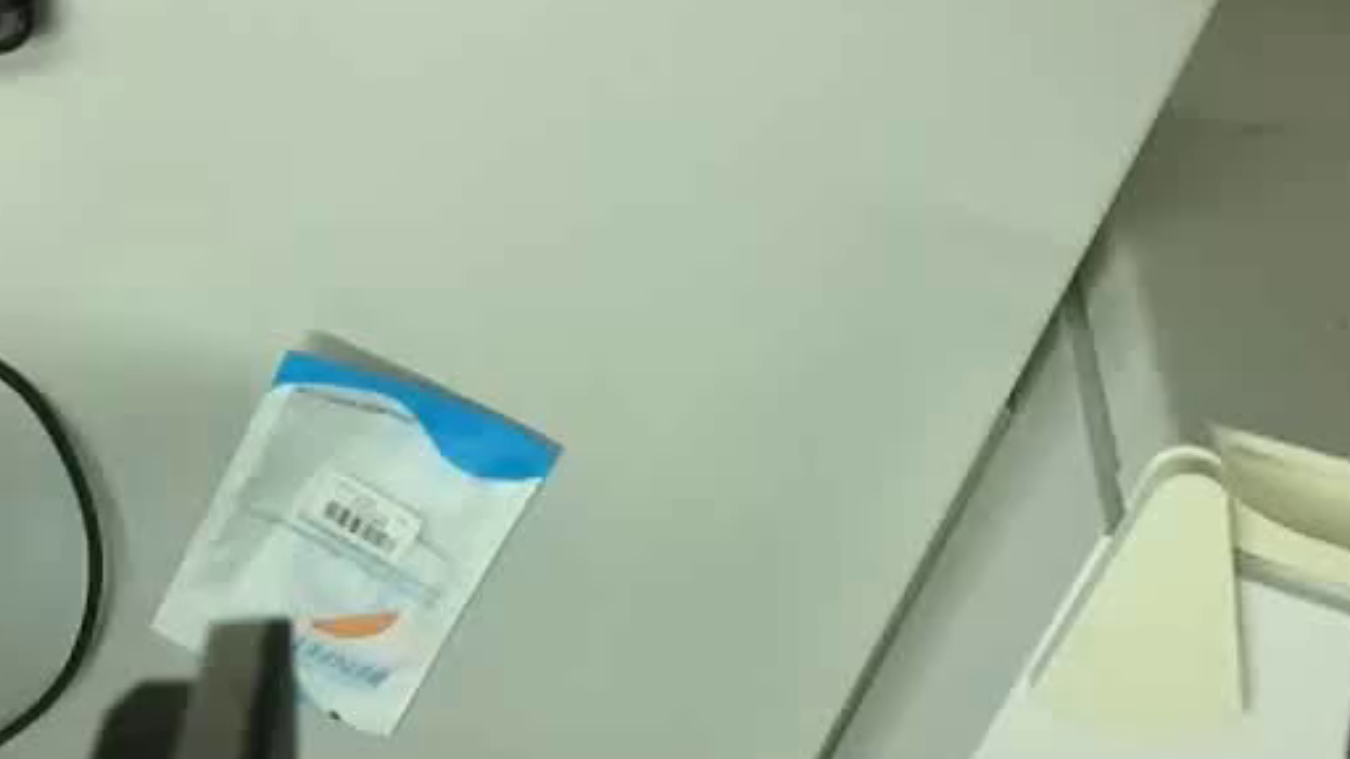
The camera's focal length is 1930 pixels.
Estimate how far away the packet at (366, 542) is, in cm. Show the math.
Actual size ≈ 13.5 cm
Endpoints: (226, 472), (476, 597)
Size in the image = √((476 - 226)² + (597 - 472)²) = 280 px
Distance from the camera = focal length · actual size / size in the image = 1930 · 13.5 / 280 = 93.1 cm
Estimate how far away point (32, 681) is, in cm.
102.2
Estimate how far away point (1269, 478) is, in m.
0.682
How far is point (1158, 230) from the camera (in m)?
0.819
